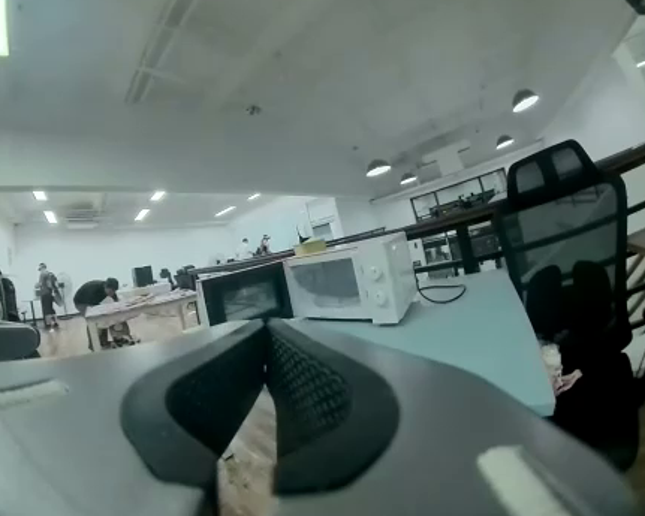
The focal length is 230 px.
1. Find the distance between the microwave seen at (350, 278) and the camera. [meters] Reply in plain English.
0.89 m from the camera.
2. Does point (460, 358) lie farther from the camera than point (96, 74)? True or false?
False
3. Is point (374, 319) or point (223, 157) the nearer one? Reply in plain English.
I'd say point (374, 319).
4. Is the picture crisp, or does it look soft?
It looks soft and a little hazy, with fine details smeared.
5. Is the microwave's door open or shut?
Wide open
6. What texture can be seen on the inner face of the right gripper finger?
It has a dark grid-like, bumpy texture.
